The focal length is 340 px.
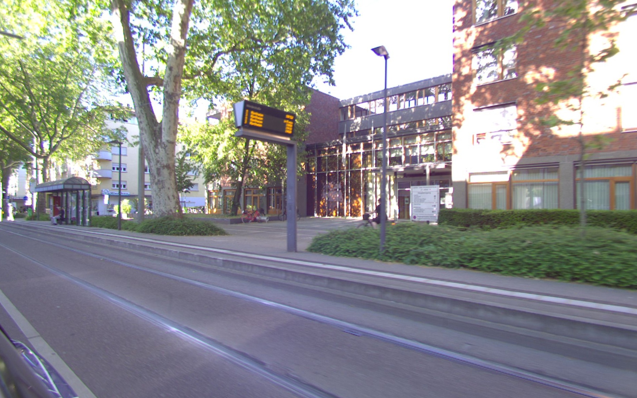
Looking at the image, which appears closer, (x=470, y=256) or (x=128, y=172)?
(x=470, y=256)

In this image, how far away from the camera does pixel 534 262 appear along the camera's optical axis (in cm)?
590

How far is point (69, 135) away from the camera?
39641mm

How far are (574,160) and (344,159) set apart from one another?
17135mm

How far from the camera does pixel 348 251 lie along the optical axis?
8.26 m

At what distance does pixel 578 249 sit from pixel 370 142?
25.9 m

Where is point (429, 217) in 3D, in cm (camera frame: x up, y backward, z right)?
(-94, -1792, 580)

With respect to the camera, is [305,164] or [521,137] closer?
[521,137]

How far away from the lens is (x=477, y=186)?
17838mm

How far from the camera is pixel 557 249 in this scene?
5770 mm

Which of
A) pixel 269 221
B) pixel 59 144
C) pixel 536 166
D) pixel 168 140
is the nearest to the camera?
pixel 168 140

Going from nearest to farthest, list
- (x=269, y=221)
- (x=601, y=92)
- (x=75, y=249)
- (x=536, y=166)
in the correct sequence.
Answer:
(x=601, y=92) < (x=75, y=249) < (x=536, y=166) < (x=269, y=221)

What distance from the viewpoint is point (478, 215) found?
15.5 metres

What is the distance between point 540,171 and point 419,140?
12.3 meters

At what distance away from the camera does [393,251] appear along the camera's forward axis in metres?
7.44

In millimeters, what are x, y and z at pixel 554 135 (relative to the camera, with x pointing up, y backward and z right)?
(2750, -15234, 10450)

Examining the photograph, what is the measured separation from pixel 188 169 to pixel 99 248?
17.6 m

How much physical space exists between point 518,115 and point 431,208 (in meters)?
5.84

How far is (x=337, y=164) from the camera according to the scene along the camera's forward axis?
109ft

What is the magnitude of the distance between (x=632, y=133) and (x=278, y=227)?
17.6 meters

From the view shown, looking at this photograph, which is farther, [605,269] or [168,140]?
[168,140]

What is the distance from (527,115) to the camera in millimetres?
15981

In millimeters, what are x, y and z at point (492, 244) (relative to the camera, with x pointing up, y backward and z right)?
(-852, -6573, 3327)
